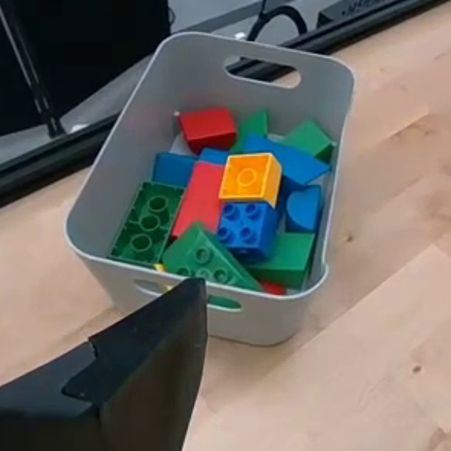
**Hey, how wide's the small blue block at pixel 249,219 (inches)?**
1.4 inches

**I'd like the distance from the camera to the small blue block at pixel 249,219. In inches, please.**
12.3 inches

